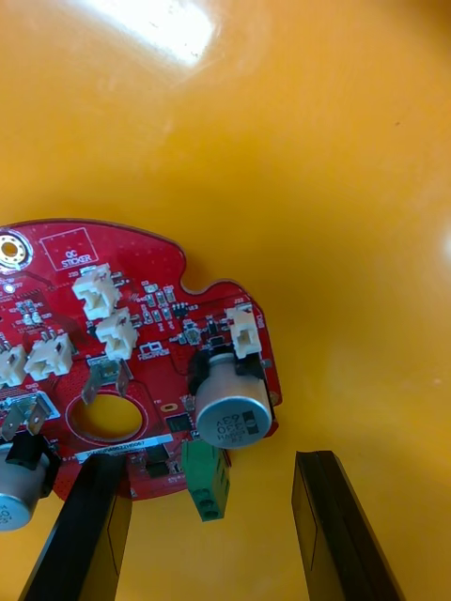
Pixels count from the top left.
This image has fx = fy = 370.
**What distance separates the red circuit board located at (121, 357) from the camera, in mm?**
77 millimetres from the camera.

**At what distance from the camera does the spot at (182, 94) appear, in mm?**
That's 76 millimetres.

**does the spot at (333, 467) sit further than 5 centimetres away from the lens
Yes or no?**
Yes.

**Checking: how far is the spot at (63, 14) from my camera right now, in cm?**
I'd estimate 7.1 centimetres.

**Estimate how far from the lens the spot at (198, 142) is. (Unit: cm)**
I'd say 8.0 centimetres.

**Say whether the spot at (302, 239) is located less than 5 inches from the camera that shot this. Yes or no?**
Yes.

